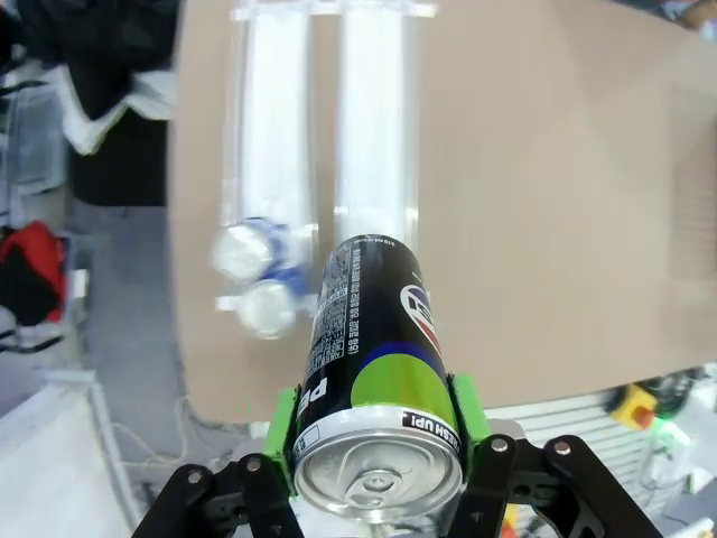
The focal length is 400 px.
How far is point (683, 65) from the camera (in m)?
0.438
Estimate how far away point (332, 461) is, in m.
0.106
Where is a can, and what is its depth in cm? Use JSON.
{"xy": [376, 447], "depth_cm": 10.3}
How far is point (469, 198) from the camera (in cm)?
46.7
